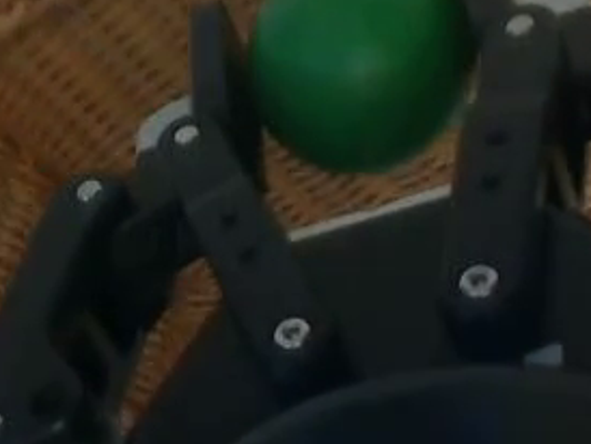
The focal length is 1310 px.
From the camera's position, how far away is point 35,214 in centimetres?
44.6

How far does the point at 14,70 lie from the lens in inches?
16.65

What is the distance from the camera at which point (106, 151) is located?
0.443 metres

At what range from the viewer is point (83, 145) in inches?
17.40

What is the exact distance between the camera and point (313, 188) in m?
0.427

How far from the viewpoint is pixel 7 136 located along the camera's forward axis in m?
0.441

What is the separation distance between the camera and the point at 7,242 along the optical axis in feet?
1.426
